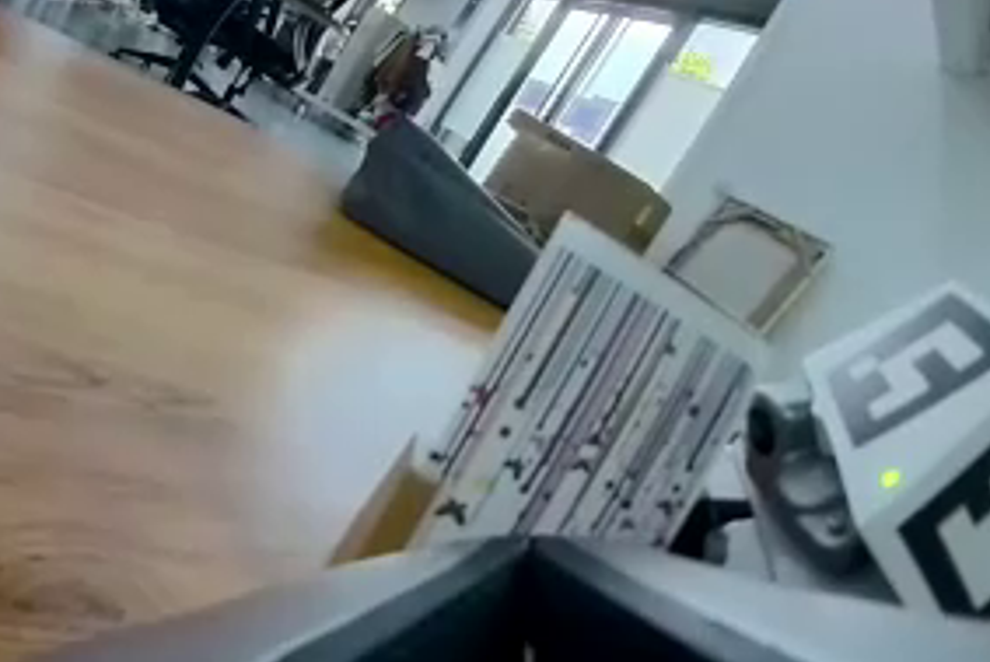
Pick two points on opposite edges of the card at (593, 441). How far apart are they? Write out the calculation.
Physical size ≈ 8.0 cm
Edges: (479, 370), (690, 501)
Size in the image = √((690 − 479)² + (501 − 370)²) = 248 px
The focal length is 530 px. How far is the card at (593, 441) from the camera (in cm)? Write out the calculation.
Distance from the camera = focal length × physical size / size in the image = 530 × 8.0 / 248 = 17.1 cm
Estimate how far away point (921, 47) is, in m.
2.284
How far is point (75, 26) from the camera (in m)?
2.656
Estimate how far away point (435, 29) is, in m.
5.623
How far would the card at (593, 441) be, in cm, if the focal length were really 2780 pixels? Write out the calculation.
Distance from the camera = focal length × physical size / size in the image = 2780 × 8.0 / 248 = 89.7 cm
